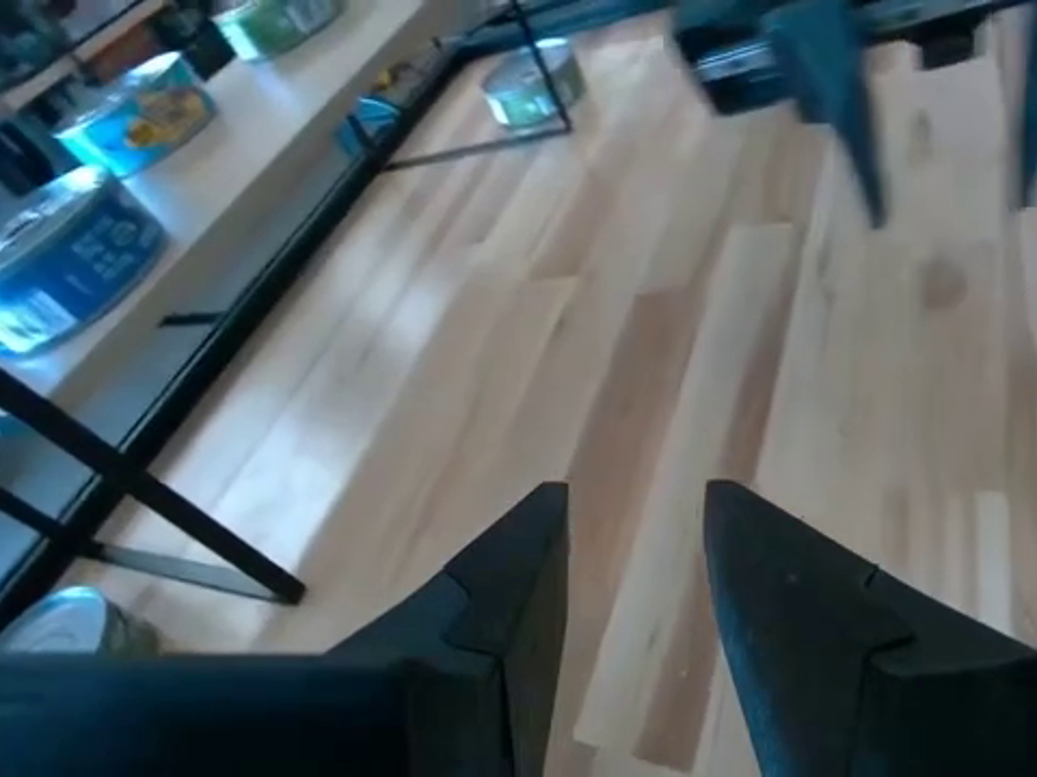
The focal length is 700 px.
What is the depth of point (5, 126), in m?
2.905
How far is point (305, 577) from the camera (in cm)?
34.6
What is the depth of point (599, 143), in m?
0.523
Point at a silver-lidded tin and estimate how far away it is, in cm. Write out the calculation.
Position in the image: (74, 622)
Edges: (17, 619), (148, 624)
Size in pixels = sqrt((148 - 17)^2 + (624 - 619)^2) = 131 px
Actual size: about 6.7 cm
Distance from the camera = focal length * actual size / size in pixels = 700 * 6.7 / 131 = 35.8 cm
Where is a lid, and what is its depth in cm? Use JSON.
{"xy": [46, 208], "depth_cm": 28.1}
